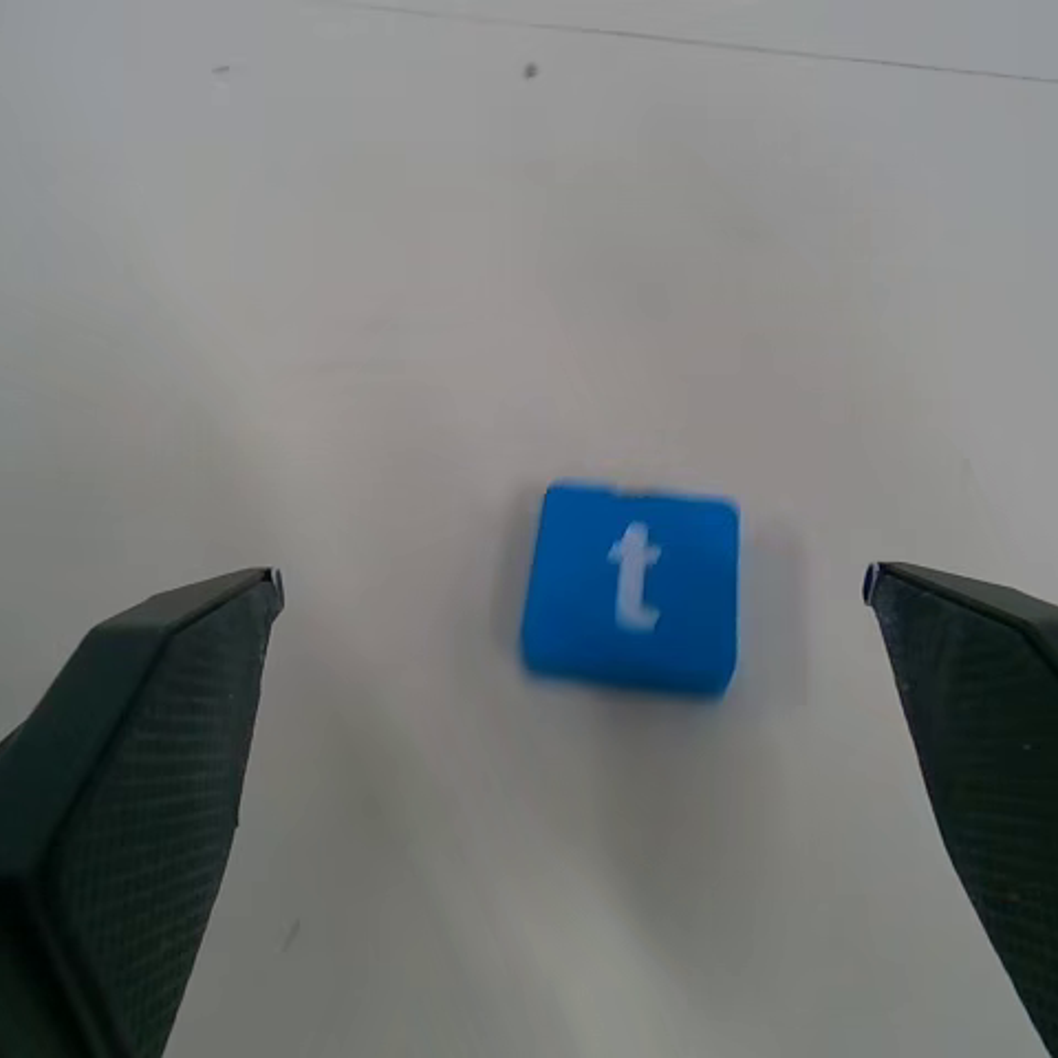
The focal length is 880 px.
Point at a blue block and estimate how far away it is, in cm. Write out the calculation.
Position in the image: (631, 589)
Opposite edges: (530, 577), (736, 600)
Size in pixels = √((736 - 530)² + (600 - 577)²) = 207 px
Actual size ≈ 3.2 cm
Depth = focal length × actual size / size in pixels = 880 × 3.2 / 207 = 13.6 cm
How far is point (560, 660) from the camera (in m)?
0.132
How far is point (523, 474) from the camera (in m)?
0.160
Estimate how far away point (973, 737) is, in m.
0.080
